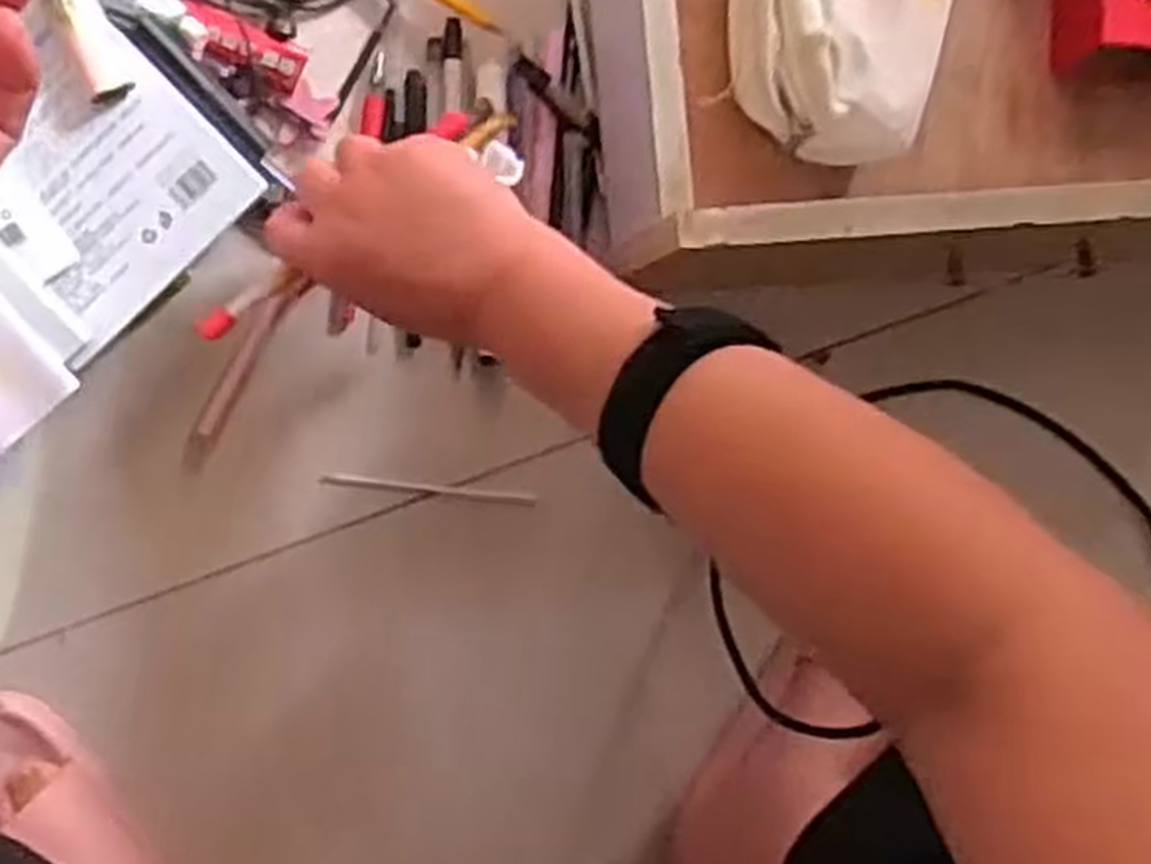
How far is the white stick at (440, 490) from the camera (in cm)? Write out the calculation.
Edges: (319, 479), (535, 501)
True size: about 11.3 cm
Size in pixels = sqrt((535 - 319)^2 + (501 - 479)^2) = 217 px
Focal length: about 1200 px
Distance = focal length * true size / size in pixels = 1200 * 11.3 / 217 = 62.5 cm
